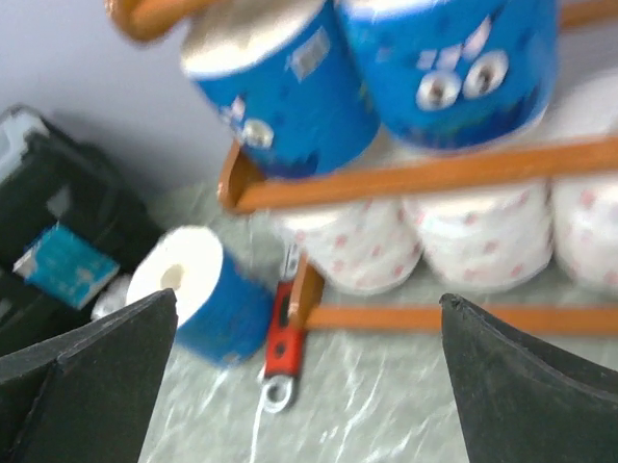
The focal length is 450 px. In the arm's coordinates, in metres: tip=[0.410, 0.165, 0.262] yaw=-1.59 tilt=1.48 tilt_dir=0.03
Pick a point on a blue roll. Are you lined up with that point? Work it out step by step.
Blue roll: pixel (266, 60)
Spot straight below the gripper: (466, 443)
Offset right in the image ≈ -0.030 m
Offset up in the image ≈ 0.156 m
Image right, in the arm's axes = (cos(yaw), sin(yaw)) = (cos(-1.59), sin(-1.59)) = (-0.019, -1.000)
Image up, in the arm's axes = (-sin(yaw), cos(yaw)) = (1.000, -0.019)
Move = offset right × image right + offset up × image up = -0.030 × (-0.019, -1.000) + 0.156 × (1.000, -0.019) = (0.157, 0.027) m
Target = tip + move = (0.410, 0.165) + (0.157, 0.027) = (0.567, 0.192) m
Length of the move = √(0.157² + 0.027²) = 0.159 m
Lined up (within 0.02 m)? 0.159 ≥ 0.02, so no
